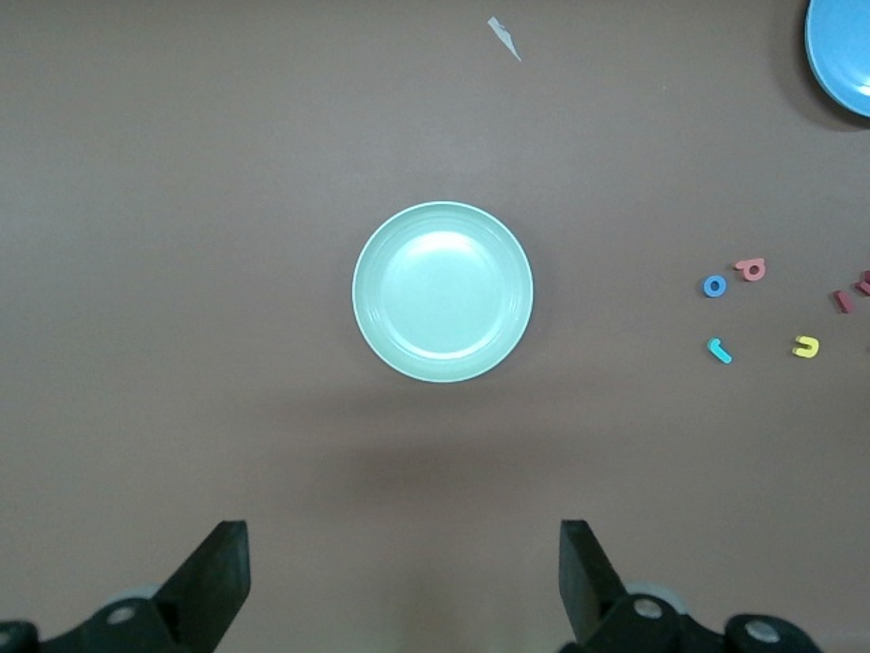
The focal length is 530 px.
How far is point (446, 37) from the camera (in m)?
0.563
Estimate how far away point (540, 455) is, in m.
0.626
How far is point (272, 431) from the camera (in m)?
0.623
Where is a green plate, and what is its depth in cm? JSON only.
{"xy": [445, 291], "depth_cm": 59.6}
